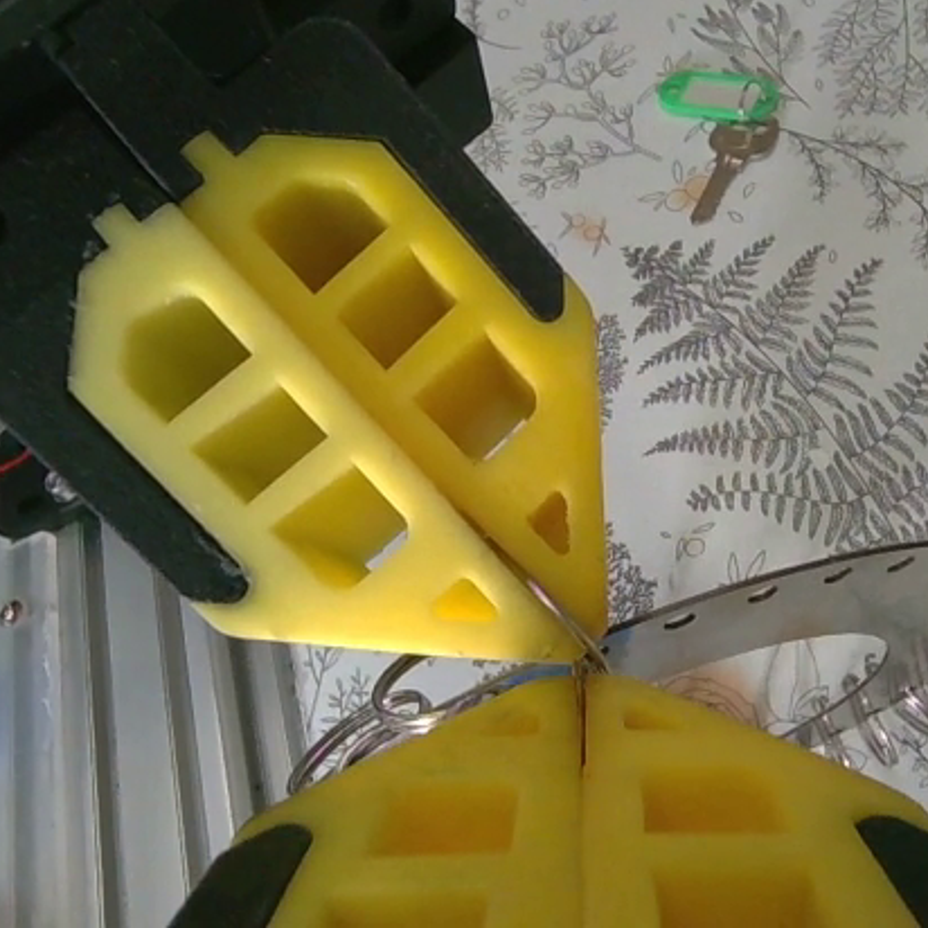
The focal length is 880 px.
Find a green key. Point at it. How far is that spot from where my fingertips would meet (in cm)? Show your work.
Where the fingertips would meet: pixel (580, 721), depth ≈ 9.3 cm
Green key: pixel (710, 95), depth ≈ 34.9 cm
Ahead = object depth − fingertip depth = 34.9 − 9.3 = 25.6 cm
Right of the fingertips ≈ 5.5 cm
Down from the fingertips ≈ -15.1 cm
Total distance = √(ahead² + right² + down²) = √(25.6² + 5.5² + (-15.1)²) = 30.2 cm
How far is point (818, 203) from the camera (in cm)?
31.3
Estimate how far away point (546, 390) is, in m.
0.094
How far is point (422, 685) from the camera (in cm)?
27.3
